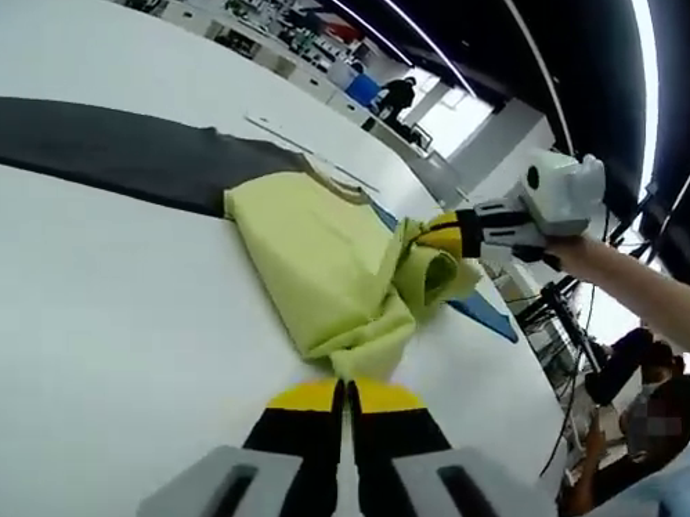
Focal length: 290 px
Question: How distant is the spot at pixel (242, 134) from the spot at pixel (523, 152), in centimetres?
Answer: 462.8 centimetres

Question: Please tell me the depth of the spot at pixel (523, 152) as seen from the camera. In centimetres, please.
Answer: 365.5 centimetres

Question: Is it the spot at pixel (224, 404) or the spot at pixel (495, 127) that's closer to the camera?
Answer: the spot at pixel (224, 404)

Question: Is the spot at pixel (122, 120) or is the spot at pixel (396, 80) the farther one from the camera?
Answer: the spot at pixel (396, 80)

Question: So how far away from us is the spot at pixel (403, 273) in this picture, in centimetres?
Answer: 24.5 centimetres

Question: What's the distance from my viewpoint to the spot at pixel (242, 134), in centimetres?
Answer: 33.3 centimetres

